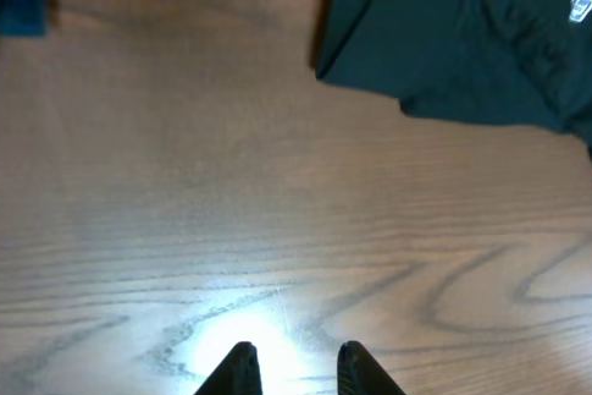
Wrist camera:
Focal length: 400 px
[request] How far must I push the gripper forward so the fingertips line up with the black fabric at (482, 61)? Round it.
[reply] 25 centimeters.
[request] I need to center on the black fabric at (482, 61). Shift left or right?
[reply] Going by the photo, right.
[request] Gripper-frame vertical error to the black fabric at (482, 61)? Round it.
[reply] Move the gripper 5 centimeters up.
